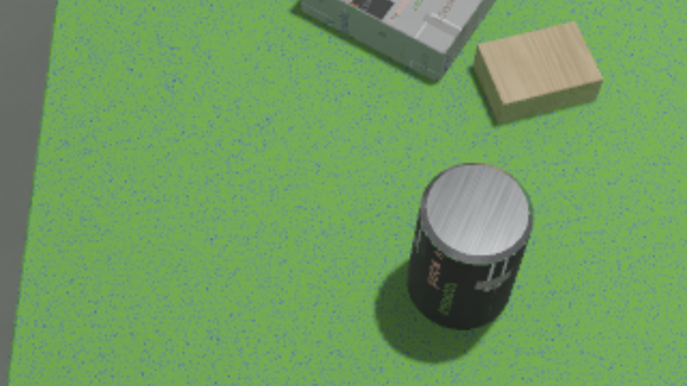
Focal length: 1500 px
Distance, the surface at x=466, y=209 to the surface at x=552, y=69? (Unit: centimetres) 20
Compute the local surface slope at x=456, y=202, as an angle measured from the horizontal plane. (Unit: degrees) 0
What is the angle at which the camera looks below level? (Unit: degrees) 61
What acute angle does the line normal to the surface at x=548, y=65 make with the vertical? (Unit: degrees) 0
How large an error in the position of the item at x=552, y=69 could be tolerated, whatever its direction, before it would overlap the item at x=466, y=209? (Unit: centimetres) 10
